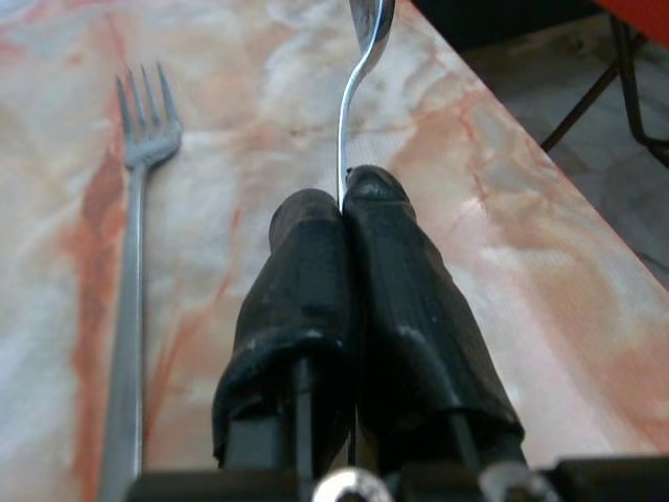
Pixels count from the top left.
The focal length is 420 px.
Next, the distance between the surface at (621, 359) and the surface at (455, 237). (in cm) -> Approximately 5 centimeters.
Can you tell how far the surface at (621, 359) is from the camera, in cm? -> The camera is 10 centimeters from the surface at (621, 359).
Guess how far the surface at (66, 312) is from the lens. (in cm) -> Estimated at 13 centimeters.
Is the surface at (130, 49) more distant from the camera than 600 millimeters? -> Nope
